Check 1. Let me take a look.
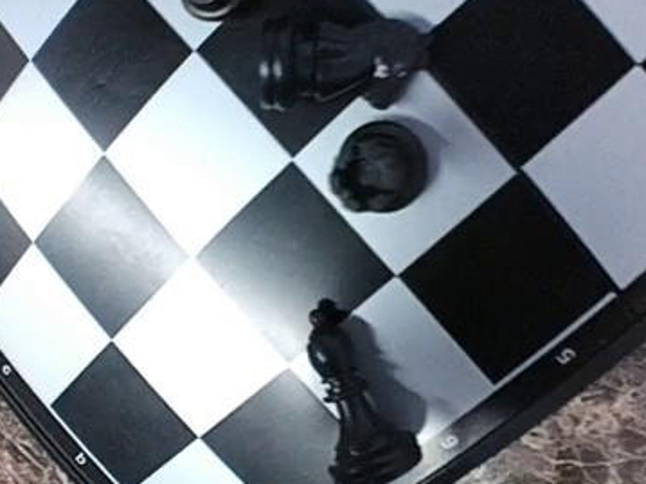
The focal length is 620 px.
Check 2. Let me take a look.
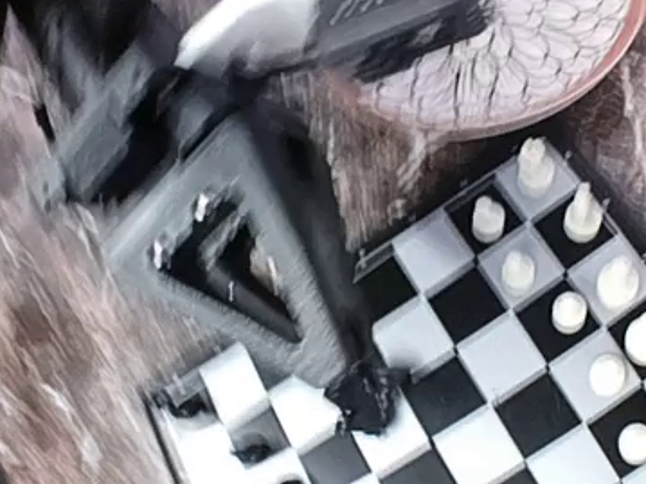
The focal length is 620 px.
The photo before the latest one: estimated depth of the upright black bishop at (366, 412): 13 cm.
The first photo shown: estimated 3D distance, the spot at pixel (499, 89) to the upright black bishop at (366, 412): 7 cm.
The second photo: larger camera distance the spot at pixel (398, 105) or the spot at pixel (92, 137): The spot at pixel (398, 105).
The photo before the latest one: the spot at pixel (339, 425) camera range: 13 cm.
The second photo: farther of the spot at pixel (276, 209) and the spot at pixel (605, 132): The spot at pixel (605, 132).
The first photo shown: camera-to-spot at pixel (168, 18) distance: 12 cm.
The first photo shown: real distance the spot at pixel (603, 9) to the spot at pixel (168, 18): 9 cm.
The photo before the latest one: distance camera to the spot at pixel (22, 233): 14 cm.
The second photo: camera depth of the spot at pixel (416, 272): 30 cm.
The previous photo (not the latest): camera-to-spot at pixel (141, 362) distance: 14 cm.
